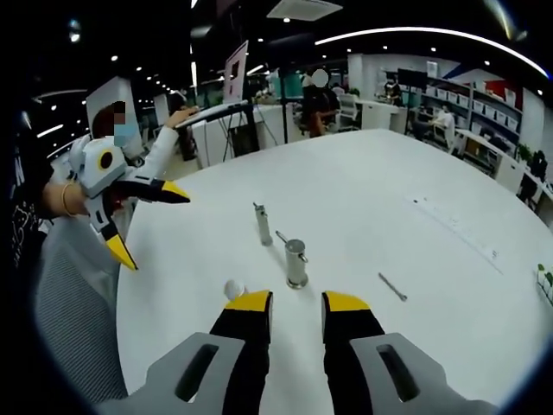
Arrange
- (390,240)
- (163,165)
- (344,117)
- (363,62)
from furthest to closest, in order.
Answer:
(363,62)
(344,117)
(163,165)
(390,240)

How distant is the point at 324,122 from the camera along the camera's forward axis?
213.4 cm

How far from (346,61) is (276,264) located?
20.859ft

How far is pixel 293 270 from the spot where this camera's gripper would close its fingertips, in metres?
0.062

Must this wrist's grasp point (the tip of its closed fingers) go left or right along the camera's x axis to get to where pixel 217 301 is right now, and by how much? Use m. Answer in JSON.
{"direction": "left", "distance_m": 0.091}

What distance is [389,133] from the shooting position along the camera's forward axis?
2.561ft

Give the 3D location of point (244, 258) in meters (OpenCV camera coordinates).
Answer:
(-0.062, 0.067, 0.247)

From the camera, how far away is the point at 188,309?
182 mm

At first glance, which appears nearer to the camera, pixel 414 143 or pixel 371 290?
pixel 371 290

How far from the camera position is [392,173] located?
1.393ft

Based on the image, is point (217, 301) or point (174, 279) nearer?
point (217, 301)

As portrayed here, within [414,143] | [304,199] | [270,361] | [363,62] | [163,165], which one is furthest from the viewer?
[363,62]

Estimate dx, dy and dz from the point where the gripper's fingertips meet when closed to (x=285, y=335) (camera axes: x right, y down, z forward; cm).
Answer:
(-0.7, 6.8, 3.4)

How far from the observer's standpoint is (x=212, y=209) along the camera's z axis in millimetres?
348

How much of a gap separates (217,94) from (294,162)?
4.625 m

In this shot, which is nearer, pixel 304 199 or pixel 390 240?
pixel 390 240

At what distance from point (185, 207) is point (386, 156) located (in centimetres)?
59.4

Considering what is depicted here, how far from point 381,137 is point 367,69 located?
5434 mm

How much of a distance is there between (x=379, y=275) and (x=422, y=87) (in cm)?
391.8

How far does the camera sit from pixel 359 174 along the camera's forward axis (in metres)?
0.425

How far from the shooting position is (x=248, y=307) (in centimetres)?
8.6

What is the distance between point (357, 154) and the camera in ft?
1.761

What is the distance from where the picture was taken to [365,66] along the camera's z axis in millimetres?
3884

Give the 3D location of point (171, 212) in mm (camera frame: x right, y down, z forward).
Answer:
(-265, 3, 355)

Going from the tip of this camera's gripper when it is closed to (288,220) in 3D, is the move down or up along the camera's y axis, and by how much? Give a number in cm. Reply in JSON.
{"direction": "up", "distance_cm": 4.5}

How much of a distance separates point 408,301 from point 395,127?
3911 millimetres

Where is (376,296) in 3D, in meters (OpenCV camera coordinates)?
(0.105, 0.101, 0.184)
